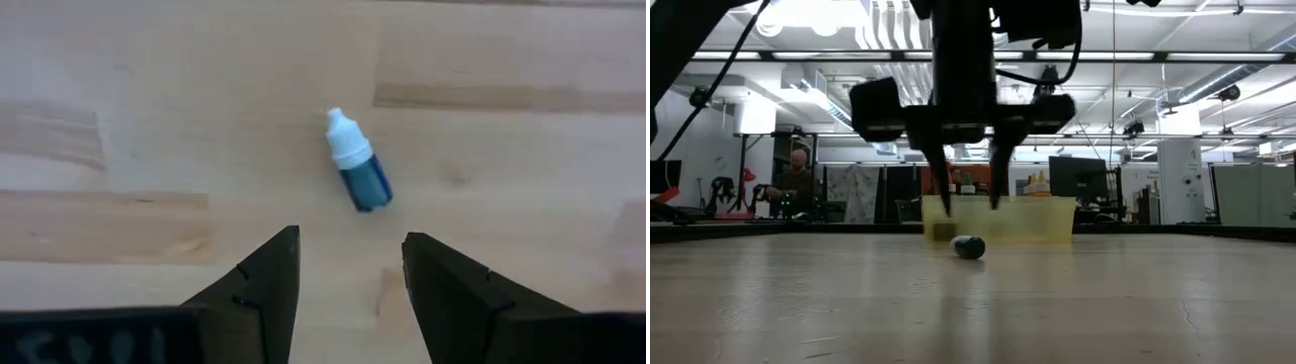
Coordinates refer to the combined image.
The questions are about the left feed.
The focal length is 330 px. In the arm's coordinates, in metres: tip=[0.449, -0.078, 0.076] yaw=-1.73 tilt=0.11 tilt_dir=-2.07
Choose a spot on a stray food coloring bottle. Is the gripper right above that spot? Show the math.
Stray food coloring bottle: at (358, 172)
Going straight down, the gripper lands at: (334, 180)
Offset right in the image ≈ 0.009 m
Offset up in the image ≈ 0.009 m
Image right, in the arm's axes = (cos(yaw), sin(yaw)) = (cos(-1.73), sin(-1.73)) = (-0.159, -0.987)
Image up, in the arm's axes = (-sin(yaw), cos(yaw)) = (0.987, -0.159)
Move = offset right × image right + offset up × image up = 0.009 × (-0.159, -0.987) + 0.009 × (0.987, -0.159) = (0.007, -0.010) m
New position = tip + move = (0.449, -0.078) + (0.007, -0.010) = (0.456, -0.088) m
Length of the move = √(0.007² + (-0.010)²) = 0.012 m
Lined up (within 0.02 m)? 0.012 < 0.02, so yes
